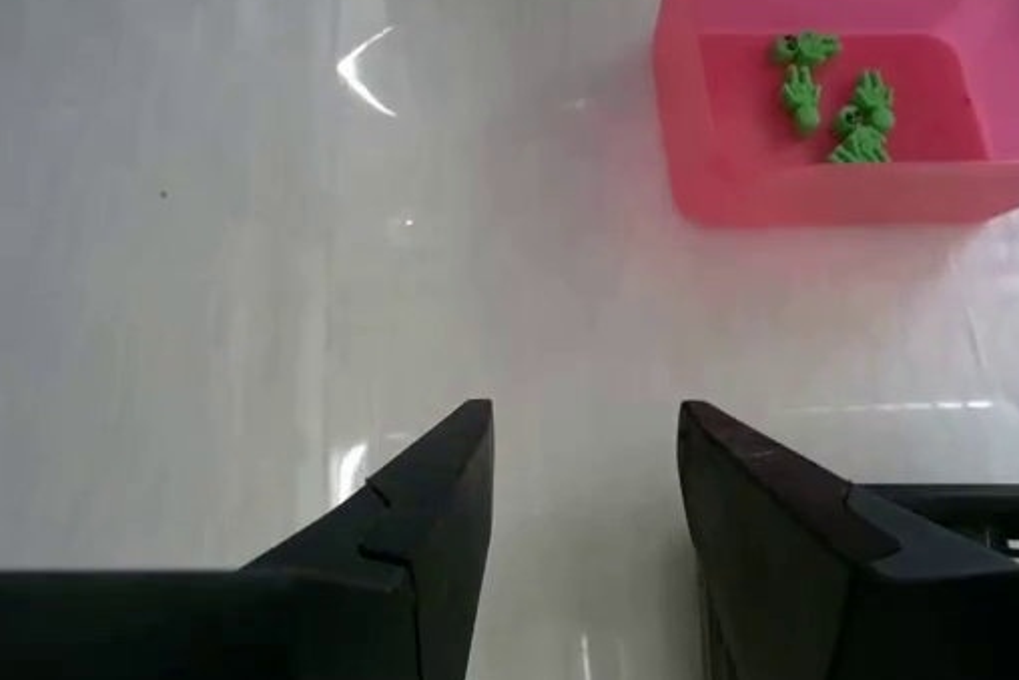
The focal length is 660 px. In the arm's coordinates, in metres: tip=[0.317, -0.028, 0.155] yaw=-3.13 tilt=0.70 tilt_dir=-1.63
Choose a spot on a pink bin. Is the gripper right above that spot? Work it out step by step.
Pink bin: at (991, 47)
Going straight down, the gripper lands at: (544, 514)
Offset right in the image ≈ 0.222 m
Offset up in the image ≈ 0.223 m
Image right, in the arm's axes = (cos(yaw), sin(yaw)) = (cos(-3.13), sin(-3.13)) = (-1.000, -0.012)
Image up, in the arm's axes = (-sin(yaw), cos(yaw)) = (0.012, -1.000)
Move = offset right × image right + offset up × image up = 0.222 × (-1.000, -0.012) + 0.223 × (0.012, -1.000) = (-0.219, -0.226) m
New position = tip + move = (0.317, -0.028) + (-0.219, -0.226) = (0.098, -0.254) m
Length of the move = √((-0.219)² + (-0.226)²) = 0.315 m
Lined up (within 0.02 m)? 0.315 ≥ 0.02, so no
